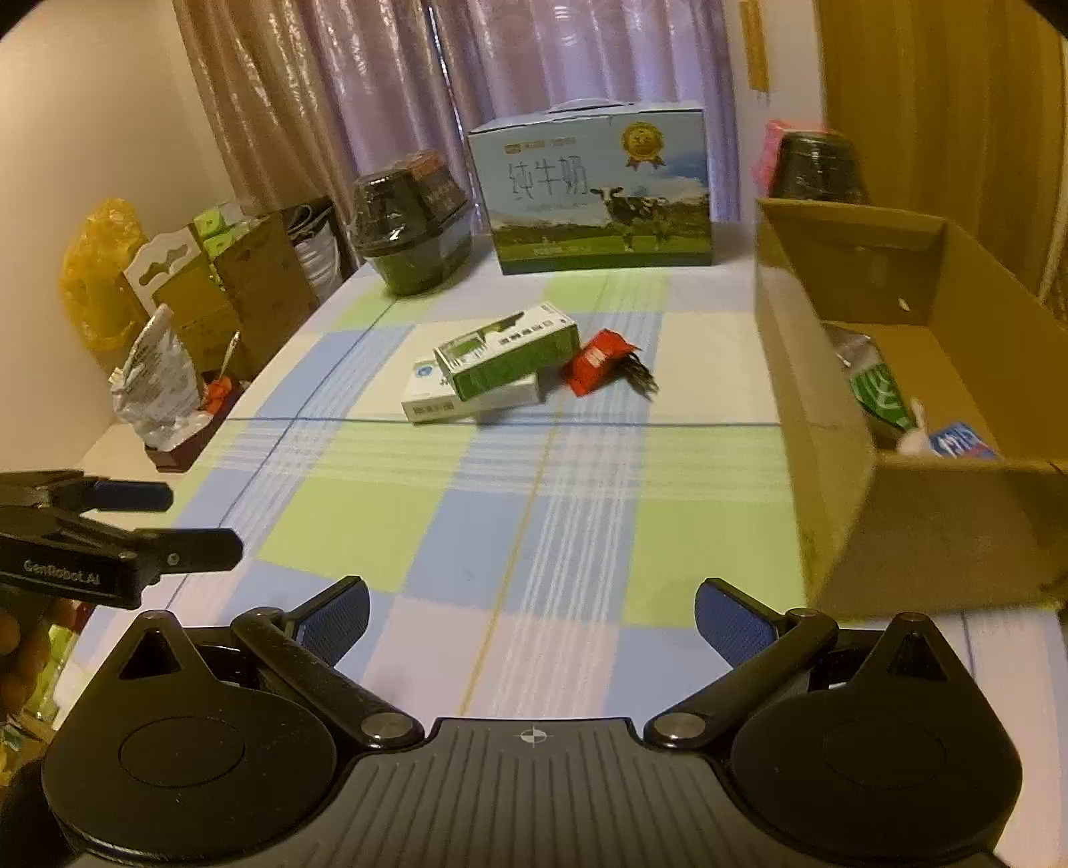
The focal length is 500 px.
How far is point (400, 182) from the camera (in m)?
0.54
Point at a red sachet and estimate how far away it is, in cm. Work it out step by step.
Position in the image: (609, 348)
Endpoints: (570, 388), (621, 336)
Apparent size = √((621 - 570)² + (388 - 336)²) = 73 px
Actual size ≈ 6.5 cm
Distance = focal length · actual size / apparent size = 500 · 6.5 / 73 = 44.5 cm
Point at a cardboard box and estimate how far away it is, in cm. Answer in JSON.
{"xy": [606, 185], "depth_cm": 51.2}
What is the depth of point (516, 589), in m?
0.31
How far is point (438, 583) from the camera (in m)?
0.32
